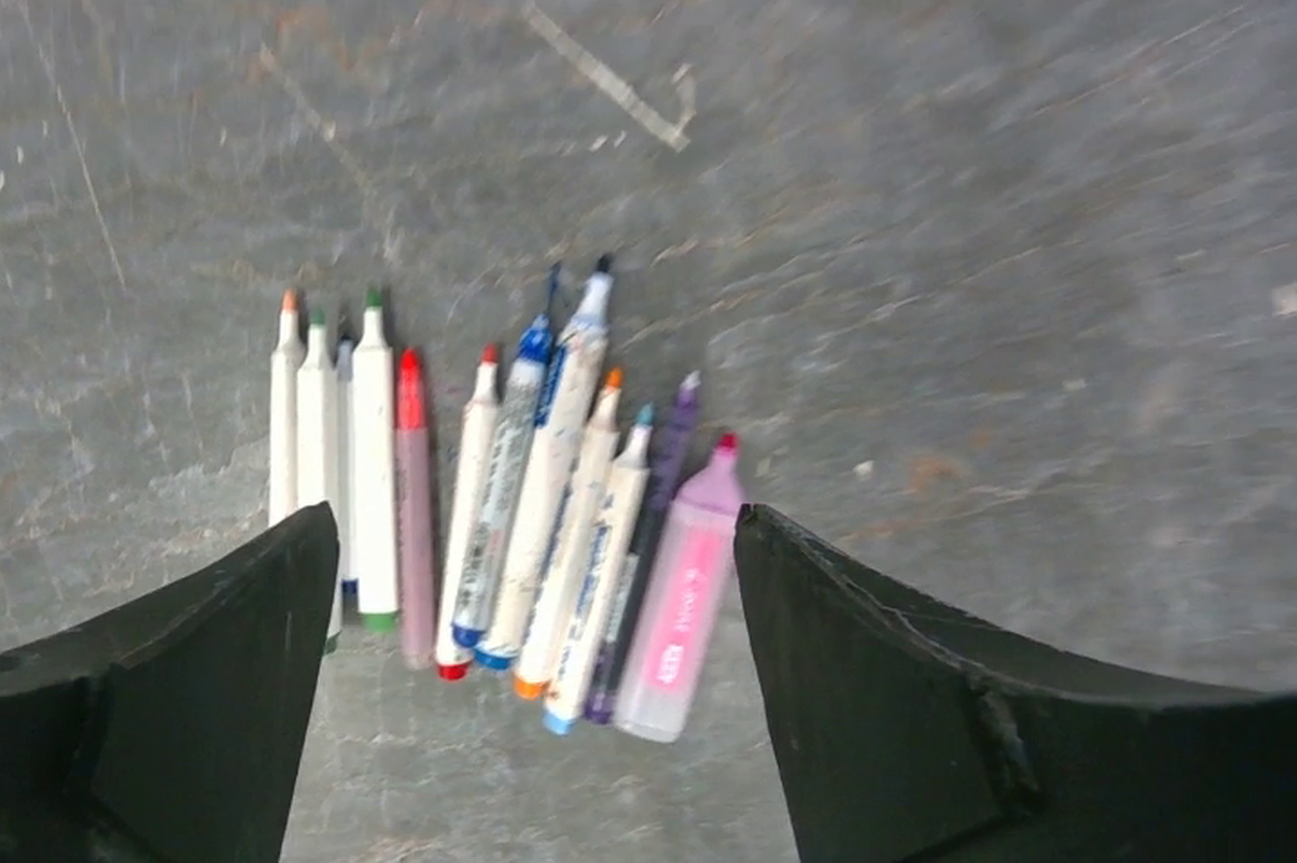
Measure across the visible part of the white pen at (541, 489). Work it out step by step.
Physical size ≈ 13.8 cm
Edges: (494, 668), (605, 254)
Size in pixels = √((605 - 494)² + (668 - 254)²) = 429 px
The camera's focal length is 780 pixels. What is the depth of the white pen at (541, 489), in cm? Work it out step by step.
Distance from the camera = focal length · physical size / size in pixels = 780 · 13.8 / 429 = 25.1 cm
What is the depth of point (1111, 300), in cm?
25.0
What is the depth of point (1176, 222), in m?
0.247
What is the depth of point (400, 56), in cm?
25.6
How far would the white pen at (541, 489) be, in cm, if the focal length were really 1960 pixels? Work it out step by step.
Distance from the camera = focal length · physical size / size in pixels = 1960 · 13.8 / 429 = 63.0 cm
